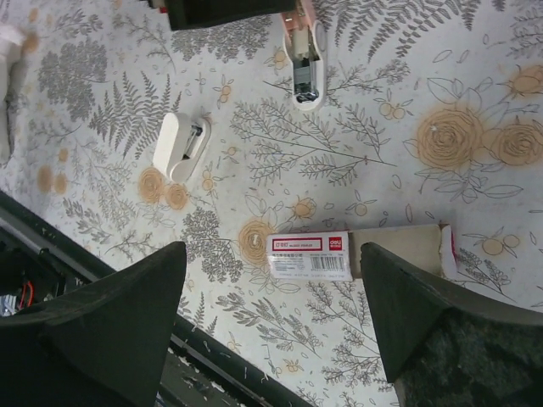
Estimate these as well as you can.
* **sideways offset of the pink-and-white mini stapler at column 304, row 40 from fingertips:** right: 2.3 cm
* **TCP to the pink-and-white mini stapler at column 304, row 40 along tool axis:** 18.0 cm
